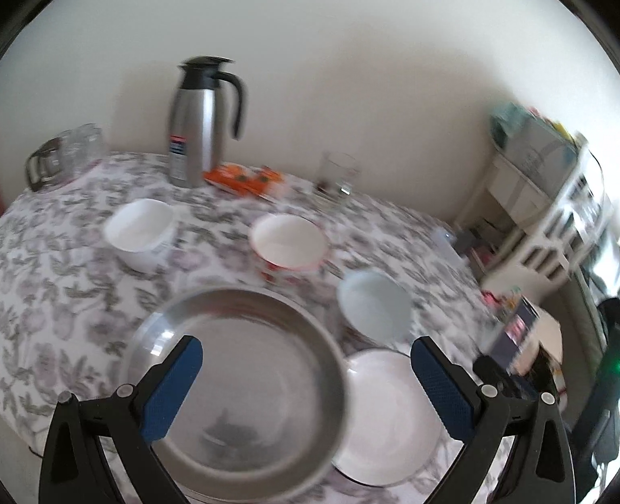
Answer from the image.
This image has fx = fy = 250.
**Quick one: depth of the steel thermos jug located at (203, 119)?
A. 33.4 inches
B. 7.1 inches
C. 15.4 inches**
C

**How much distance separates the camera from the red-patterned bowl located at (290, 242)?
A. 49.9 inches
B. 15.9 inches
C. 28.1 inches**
B

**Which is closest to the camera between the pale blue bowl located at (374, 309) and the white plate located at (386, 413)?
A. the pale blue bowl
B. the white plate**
B

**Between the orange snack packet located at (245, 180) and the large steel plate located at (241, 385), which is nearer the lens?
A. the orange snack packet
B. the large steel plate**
B

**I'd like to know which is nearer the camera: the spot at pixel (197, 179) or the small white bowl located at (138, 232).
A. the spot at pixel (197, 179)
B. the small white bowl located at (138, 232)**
B

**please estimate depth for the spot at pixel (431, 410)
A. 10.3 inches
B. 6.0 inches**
A

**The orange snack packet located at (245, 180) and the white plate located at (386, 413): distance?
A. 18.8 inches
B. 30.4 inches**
A

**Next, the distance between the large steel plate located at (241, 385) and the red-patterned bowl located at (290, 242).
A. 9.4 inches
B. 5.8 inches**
A

